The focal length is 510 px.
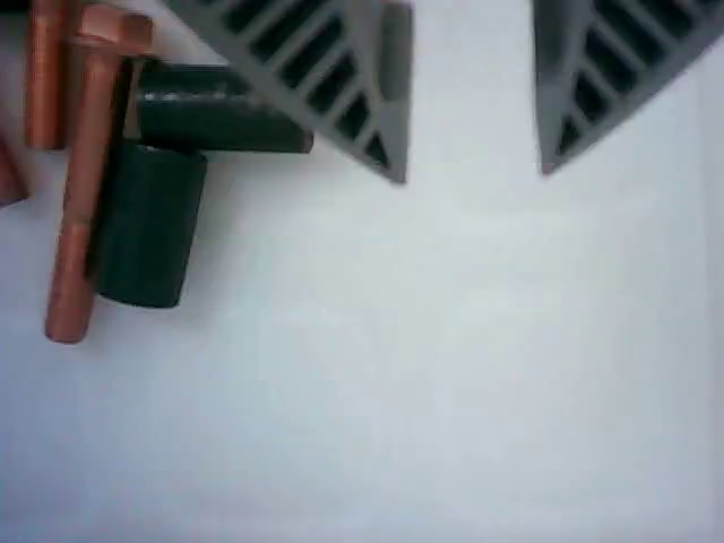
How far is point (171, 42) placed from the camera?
0.228m

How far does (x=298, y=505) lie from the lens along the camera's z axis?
0.225 meters

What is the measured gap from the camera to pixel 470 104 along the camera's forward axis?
242mm

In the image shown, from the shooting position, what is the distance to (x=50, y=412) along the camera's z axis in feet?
0.727

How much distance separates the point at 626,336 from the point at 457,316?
79 millimetres

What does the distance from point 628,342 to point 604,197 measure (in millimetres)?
68

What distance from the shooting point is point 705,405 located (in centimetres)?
24.0

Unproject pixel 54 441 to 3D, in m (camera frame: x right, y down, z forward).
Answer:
(-0.126, 0.076, 0.221)

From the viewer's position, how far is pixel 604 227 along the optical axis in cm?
24.2

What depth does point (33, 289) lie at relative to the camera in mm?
224

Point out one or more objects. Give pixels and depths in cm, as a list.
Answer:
- bolt (85, 192): 19.8 cm

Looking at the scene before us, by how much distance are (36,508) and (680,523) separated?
0.286m

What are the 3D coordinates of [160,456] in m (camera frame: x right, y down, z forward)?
(-0.082, 0.083, 0.223)

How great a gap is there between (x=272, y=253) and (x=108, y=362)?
3.33 inches

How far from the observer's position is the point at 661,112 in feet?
0.809
